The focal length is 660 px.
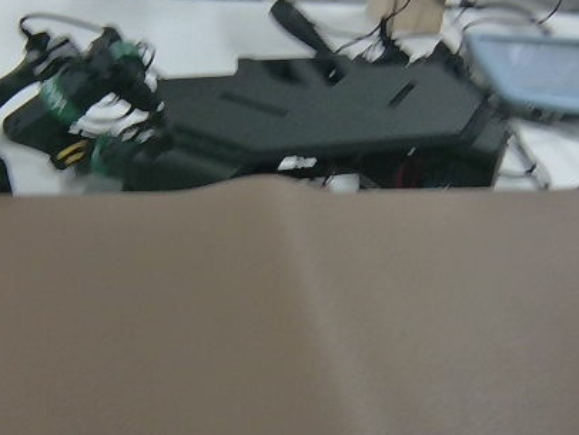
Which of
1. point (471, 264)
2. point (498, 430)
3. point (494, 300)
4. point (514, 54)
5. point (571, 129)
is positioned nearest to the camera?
point (498, 430)

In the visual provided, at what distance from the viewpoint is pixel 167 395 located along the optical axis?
0.289 metres

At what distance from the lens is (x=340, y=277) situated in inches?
14.09

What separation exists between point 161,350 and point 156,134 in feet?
0.637

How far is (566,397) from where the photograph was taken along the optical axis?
1.001 ft

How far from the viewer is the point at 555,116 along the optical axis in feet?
2.518

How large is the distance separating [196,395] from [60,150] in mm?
334

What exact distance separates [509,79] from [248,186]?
504 mm

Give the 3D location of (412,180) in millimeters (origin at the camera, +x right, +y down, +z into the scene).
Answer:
(98, -29, 525)

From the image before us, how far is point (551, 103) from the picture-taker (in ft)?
2.467

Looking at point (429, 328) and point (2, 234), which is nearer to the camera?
point (429, 328)

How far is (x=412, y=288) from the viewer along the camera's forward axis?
14.12 inches

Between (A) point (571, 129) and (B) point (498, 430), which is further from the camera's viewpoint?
(A) point (571, 129)

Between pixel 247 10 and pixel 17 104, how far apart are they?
0.456 metres

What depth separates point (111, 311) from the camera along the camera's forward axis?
1.077 ft

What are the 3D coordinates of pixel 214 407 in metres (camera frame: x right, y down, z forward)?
(-0.032, 0.082, 0.286)

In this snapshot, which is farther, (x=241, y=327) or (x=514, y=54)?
(x=514, y=54)

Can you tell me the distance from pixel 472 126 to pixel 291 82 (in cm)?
14.5

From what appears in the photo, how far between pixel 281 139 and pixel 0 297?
0.655 feet

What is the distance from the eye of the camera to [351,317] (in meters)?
0.335

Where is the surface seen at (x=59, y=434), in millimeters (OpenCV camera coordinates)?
(-94, 88, 270)

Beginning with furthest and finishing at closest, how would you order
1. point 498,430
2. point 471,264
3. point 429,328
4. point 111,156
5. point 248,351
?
point 111,156 → point 471,264 → point 429,328 → point 248,351 → point 498,430

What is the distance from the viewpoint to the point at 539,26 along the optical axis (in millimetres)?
1045
